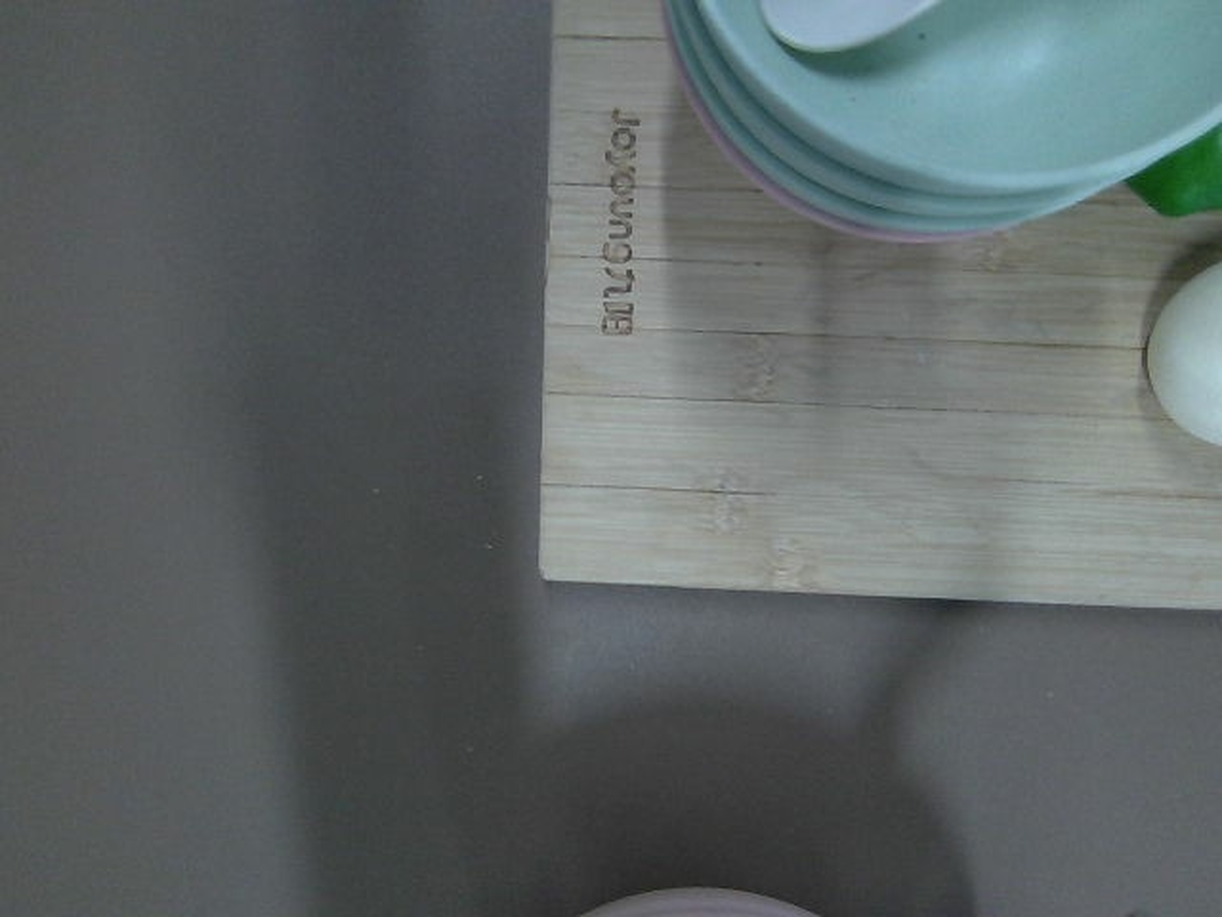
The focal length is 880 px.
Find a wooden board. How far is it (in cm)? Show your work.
Position in the image: (829, 411)
Endpoints: (549, 288), (1155, 313)
Size in the image = √((1155 - 549)² + (313 - 288)²) = 607 px
Actual size ≈ 19.5 cm
Depth = focal length × actual size / size in the image = 880 × 19.5 / 607 = 28.3 cm
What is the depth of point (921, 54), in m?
0.221
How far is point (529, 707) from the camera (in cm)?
32.3
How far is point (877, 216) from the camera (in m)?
0.207
